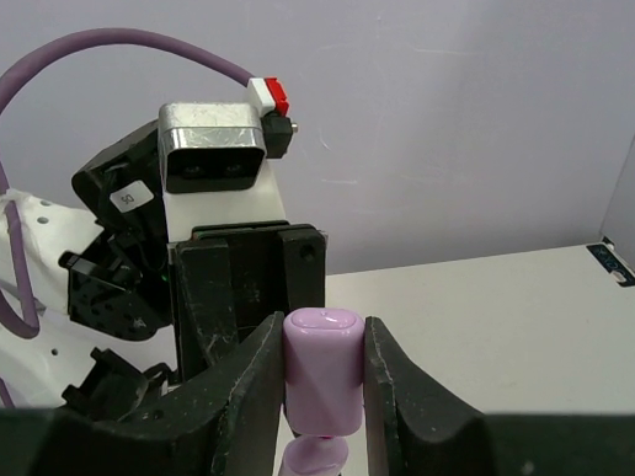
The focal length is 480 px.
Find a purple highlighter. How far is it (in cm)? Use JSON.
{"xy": [325, 342], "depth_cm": 13.0}
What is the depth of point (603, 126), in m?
0.74
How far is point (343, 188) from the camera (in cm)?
74.6
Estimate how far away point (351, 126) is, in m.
0.68
